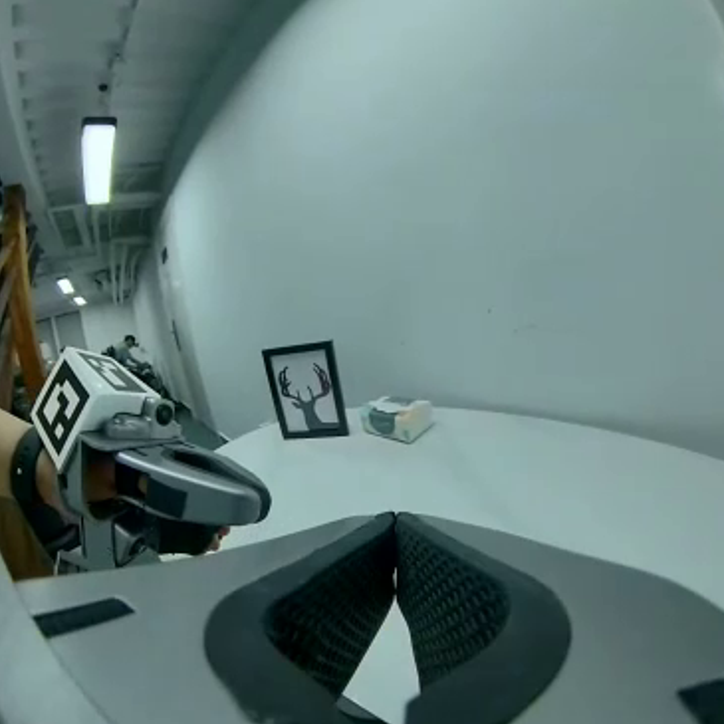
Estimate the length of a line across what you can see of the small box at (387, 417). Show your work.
Real size: about 14.2 cm
Edges: (361, 414), (431, 423)
Apparent size = sqrt((431 - 361)^2 + (423 - 414)^2) = 71 px
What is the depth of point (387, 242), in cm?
70.9
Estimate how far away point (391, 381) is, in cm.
82.8
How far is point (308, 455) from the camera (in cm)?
55.4
